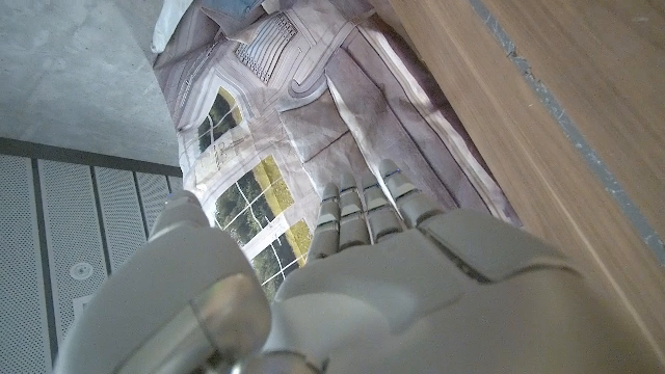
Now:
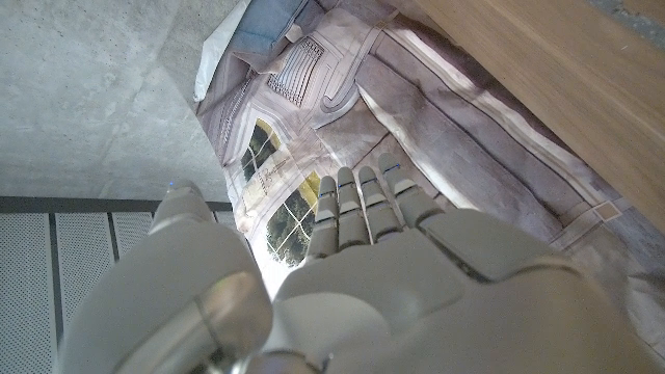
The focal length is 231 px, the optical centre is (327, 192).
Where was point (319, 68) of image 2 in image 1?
[290, 49]
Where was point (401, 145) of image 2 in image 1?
[358, 146]
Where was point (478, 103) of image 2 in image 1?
[430, 120]
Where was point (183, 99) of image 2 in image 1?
[138, 46]
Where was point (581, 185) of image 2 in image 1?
[496, 210]
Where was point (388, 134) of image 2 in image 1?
[347, 132]
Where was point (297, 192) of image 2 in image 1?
[251, 174]
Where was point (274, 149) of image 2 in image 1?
[235, 123]
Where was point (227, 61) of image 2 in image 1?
[193, 16]
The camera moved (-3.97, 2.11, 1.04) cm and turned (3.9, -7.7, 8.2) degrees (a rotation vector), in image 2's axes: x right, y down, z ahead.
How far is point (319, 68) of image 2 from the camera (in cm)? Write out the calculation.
Same point in image 1: (290, 49)
Lens distortion: small, but non-square pixels can throw off triangulation
Estimated depth ≈ 67.1 cm
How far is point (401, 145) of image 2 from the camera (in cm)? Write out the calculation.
Same point in image 1: (358, 146)
Lens distortion: small
Without the rotation = (358, 146) rotated by (-3.9, 7.7, -8.2) degrees = (384, 155)
Disparity in x = 384 - 401 = -17 px
Pixels from centre = 384 - 327 = 57 px
Depth = (focal length * move right - pixels from centre * move ahead) / disparity = (231 * (-3.97) - 57 * 1.04) / (-17) = (-917.07 - 59.28) / (-17) = -976.35 / (-17) = 57.4 cm
